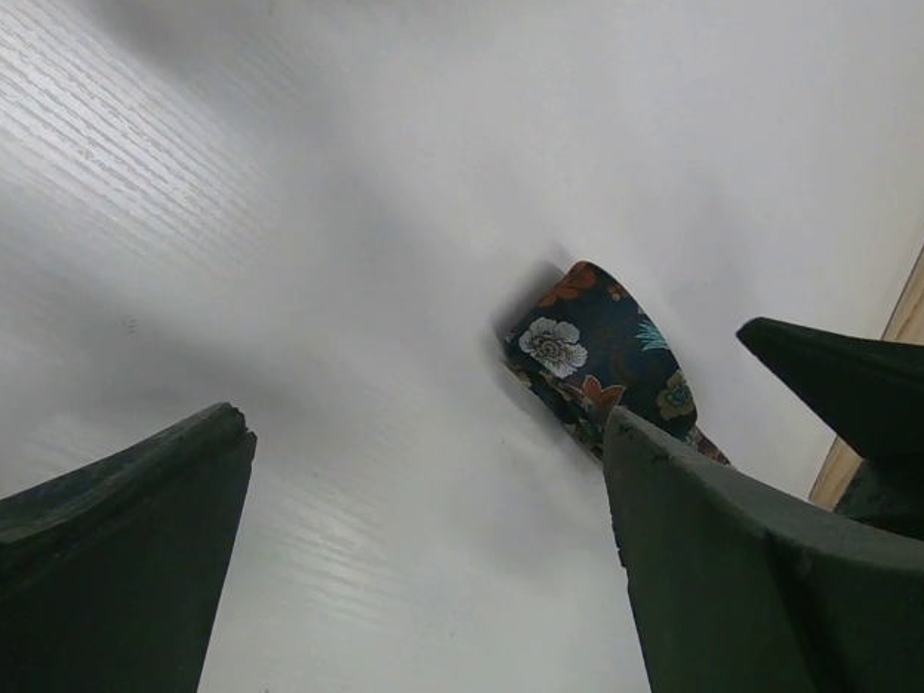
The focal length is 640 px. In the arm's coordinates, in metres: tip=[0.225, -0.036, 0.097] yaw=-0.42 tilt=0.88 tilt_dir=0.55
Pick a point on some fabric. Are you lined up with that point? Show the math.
Fabric: pixel (590, 356)
Where the gripper would land, going straight down: (284, 349)
Offset right in the image ≈ 0.106 m
Offset up in the image ≈ -0.007 m
Image right, in the arm's axes = (cos(yaw), sin(yaw)) = (cos(-0.42), sin(-0.42)) = (0.913, -0.408)
Image up, in the arm's axes = (-sin(yaw), cos(yaw)) = (0.408, 0.913)
Move = offset right × image right + offset up × image up = 0.106 × (0.913, -0.408) + (-0.007) × (0.408, 0.913) = (0.094, -0.050) m
Target = tip + move = (0.225, -0.036) + (0.094, -0.050) = (0.319, -0.086) m
Distance to move = √(0.094² + (-0.050)²) = 0.106 m
Lined up (within 0.02 m)? 0.106 ≥ 0.02, so no
